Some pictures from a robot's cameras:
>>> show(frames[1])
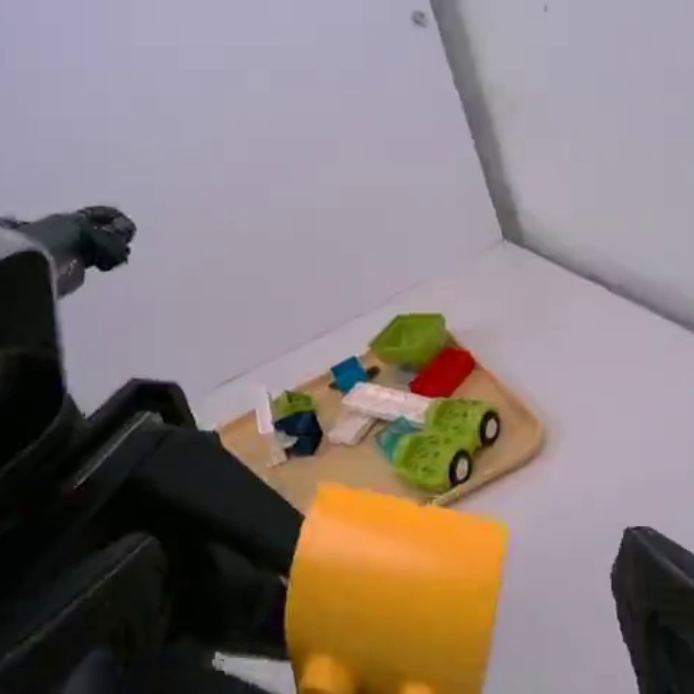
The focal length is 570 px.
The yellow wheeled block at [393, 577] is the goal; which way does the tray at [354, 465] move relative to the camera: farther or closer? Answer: Closer
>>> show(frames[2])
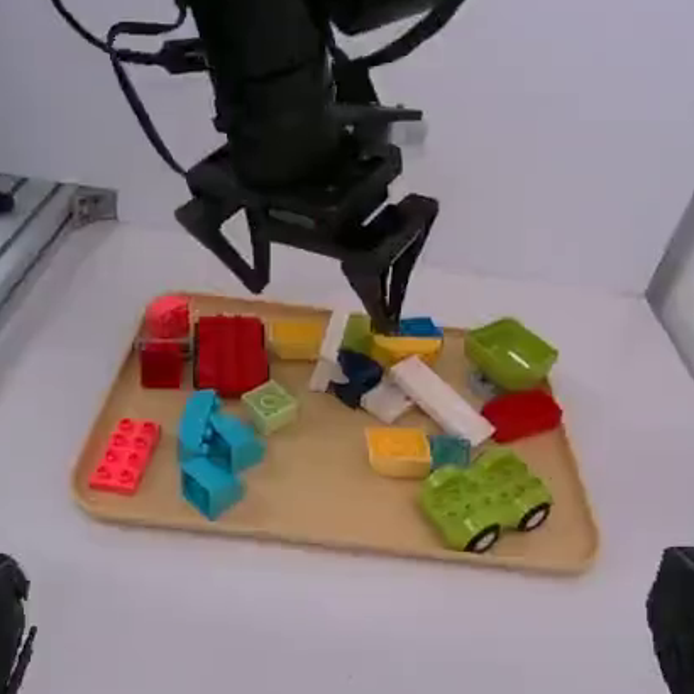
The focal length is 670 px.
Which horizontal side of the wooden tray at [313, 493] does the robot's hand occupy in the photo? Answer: Right
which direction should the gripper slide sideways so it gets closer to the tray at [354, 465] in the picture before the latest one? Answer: Left
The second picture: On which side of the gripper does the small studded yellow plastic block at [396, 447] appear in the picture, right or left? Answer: Right
